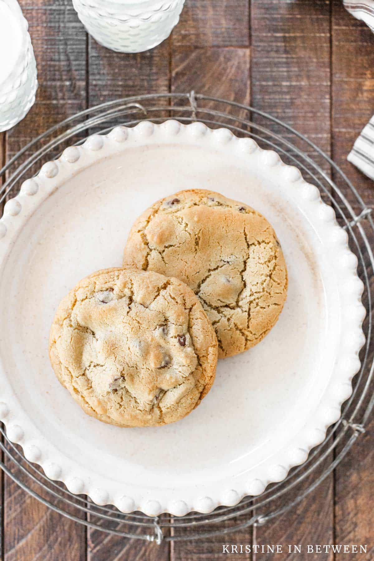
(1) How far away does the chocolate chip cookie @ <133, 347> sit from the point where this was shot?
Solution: 450 mm.
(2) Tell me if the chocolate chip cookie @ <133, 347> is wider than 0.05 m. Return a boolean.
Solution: True
